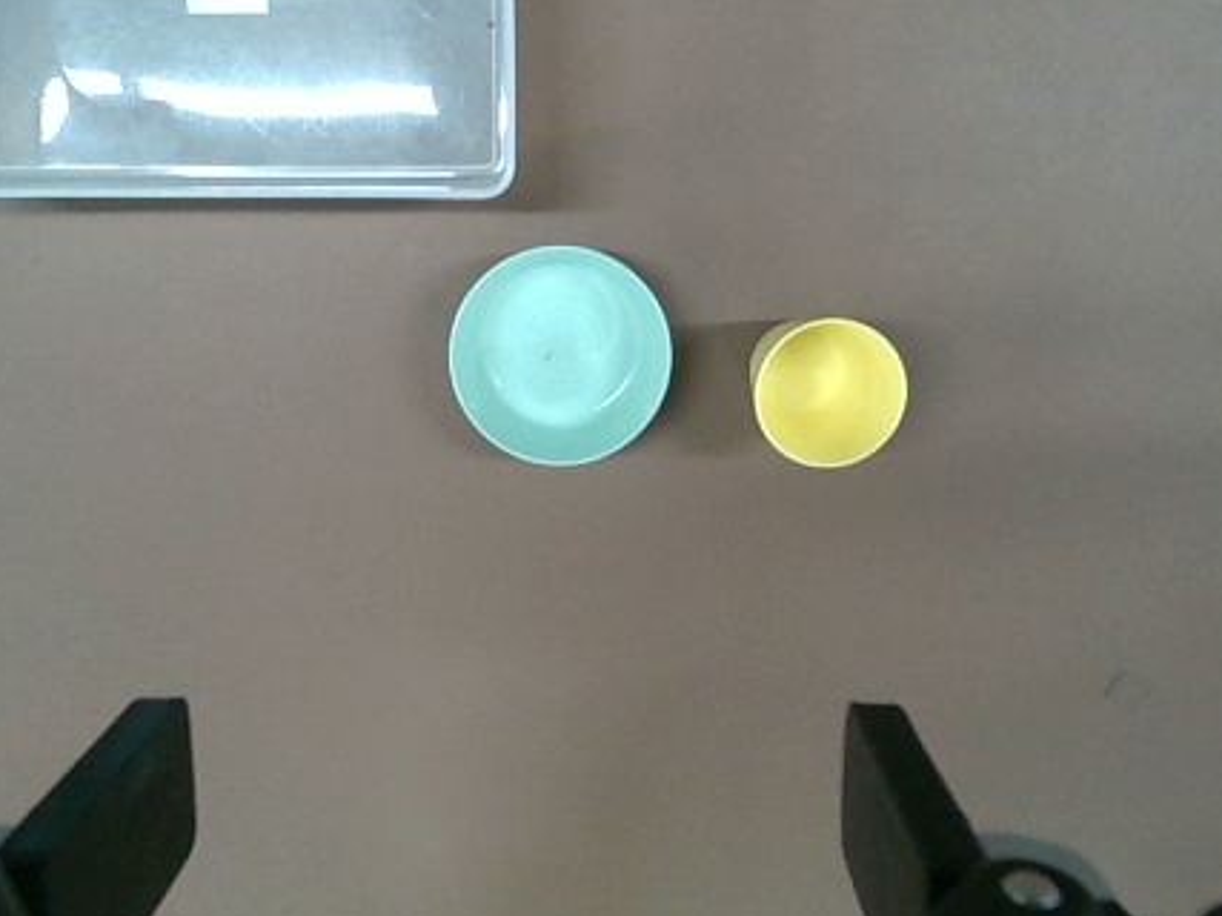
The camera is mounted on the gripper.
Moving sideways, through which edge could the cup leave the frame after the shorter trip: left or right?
right
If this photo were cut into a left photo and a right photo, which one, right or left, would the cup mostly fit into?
right
